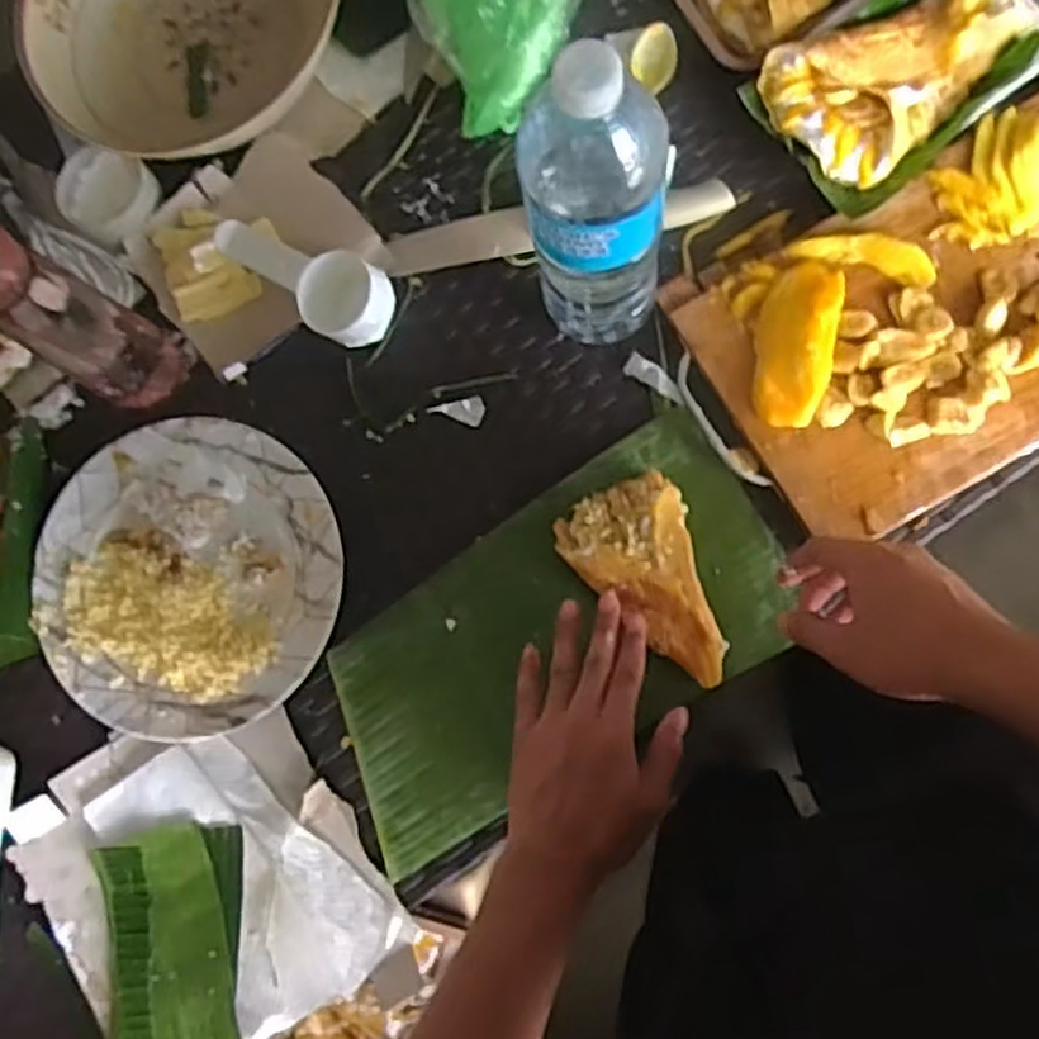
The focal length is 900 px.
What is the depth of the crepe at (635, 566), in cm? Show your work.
Endpoints: (559, 517), (722, 680)
Actual span ≈ 15.3 cm
Span in the image = √((722 − 559)² + (680 − 517)²) = 231 px
Depth = focal length × actual span ÷ span in the image = 900 × 15.3 ÷ 231 = 59.6 cm
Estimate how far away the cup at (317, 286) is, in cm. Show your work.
Endpoints: (214, 231), (392, 320)
Actual span ≈ 14.5 cm
Span in the image = √((392 − 214)² + (320 − 231)²) = 199 px
Depth = focal length × actual span ÷ span in the image = 900 × 14.5 ÷ 199 = 65.6 cm
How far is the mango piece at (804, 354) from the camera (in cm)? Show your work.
Endpoints: (809, 260), (780, 428)
Actual span ≈ 11.5 cm
Span in the image = √((809 − 780)² + (428 − 260)²) = 170 px
Depth = focal length × actual span ÷ span in the image = 900 × 11.5 ÷ 170 = 60.9 cm
